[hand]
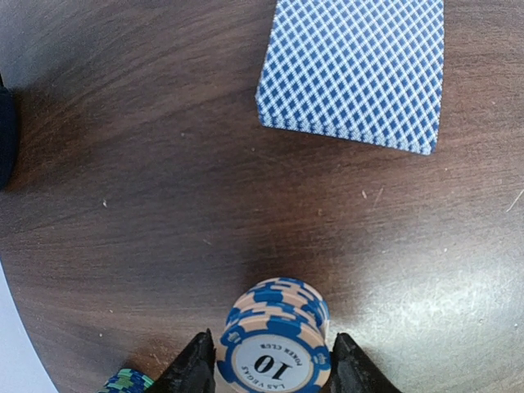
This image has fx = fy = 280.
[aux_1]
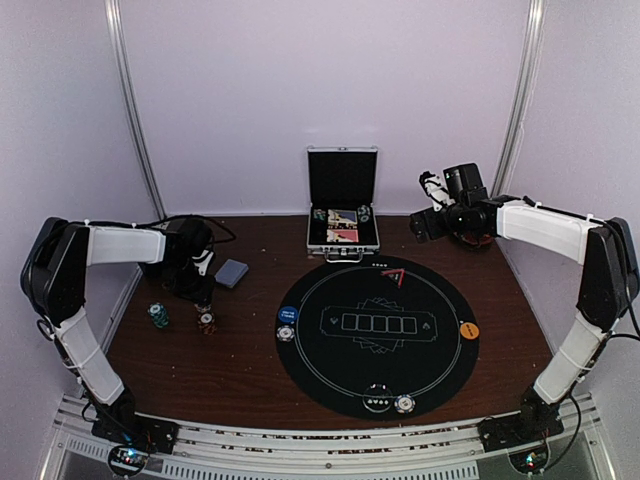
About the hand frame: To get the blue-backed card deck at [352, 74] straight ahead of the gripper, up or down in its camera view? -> It has to go up to point at the blue-backed card deck at [352, 74].
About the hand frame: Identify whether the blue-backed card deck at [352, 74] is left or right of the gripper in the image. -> Going by the photo, right.
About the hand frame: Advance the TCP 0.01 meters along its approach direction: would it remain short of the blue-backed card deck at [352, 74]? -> Yes
